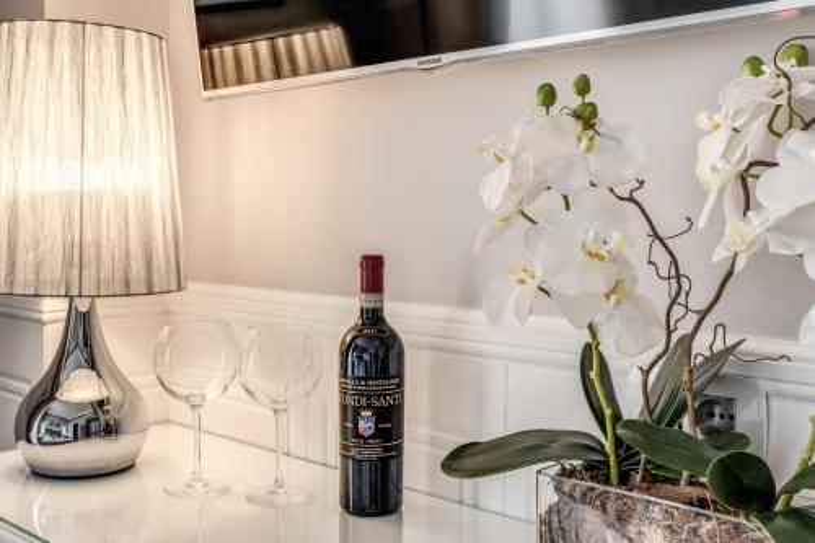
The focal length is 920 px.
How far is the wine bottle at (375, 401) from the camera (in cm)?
120.9
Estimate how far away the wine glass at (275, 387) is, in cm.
134.4
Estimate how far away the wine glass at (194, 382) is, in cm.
138.7
